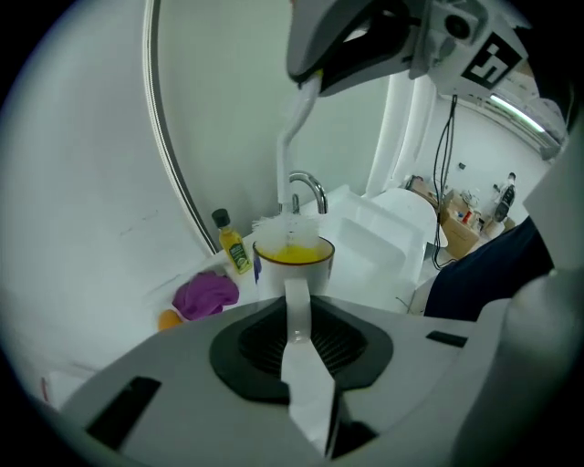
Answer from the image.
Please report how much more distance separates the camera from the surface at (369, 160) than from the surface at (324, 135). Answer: 534 mm
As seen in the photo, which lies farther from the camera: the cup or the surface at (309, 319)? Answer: the cup
